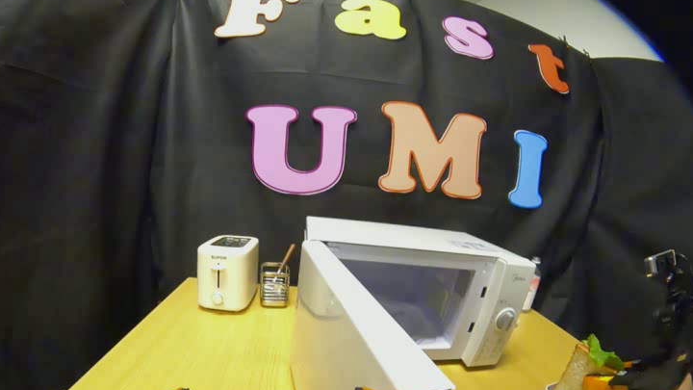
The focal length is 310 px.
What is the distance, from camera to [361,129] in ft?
2.893

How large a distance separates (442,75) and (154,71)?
34.37 inches

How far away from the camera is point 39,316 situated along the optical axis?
1.078ft

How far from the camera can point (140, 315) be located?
674mm

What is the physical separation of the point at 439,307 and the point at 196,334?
0.478m

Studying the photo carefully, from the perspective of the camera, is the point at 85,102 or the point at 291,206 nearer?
the point at 85,102

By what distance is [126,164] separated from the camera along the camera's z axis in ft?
2.148

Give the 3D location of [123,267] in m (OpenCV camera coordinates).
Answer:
(-0.578, 0.192, 0.629)

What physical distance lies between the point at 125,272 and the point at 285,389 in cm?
58.8

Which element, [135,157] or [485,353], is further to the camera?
[135,157]

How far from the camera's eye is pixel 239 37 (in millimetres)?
835

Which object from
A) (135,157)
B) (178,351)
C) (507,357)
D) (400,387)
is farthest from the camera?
(135,157)

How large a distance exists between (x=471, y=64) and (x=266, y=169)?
81.4 centimetres

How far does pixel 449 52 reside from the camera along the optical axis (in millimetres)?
911

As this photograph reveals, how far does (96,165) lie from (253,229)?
0.487 meters

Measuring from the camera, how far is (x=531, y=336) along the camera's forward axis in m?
0.633

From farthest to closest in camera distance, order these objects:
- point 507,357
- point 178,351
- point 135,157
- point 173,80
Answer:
1. point 173,80
2. point 135,157
3. point 507,357
4. point 178,351

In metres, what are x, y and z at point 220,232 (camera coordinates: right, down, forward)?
(-0.367, 0.118, 0.842)

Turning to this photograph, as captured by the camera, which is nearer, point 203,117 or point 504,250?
point 504,250

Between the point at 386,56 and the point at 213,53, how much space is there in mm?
531

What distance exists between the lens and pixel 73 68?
1.394ft

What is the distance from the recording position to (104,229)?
56.8 cm

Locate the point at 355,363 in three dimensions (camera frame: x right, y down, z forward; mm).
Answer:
(11, 120, 170)
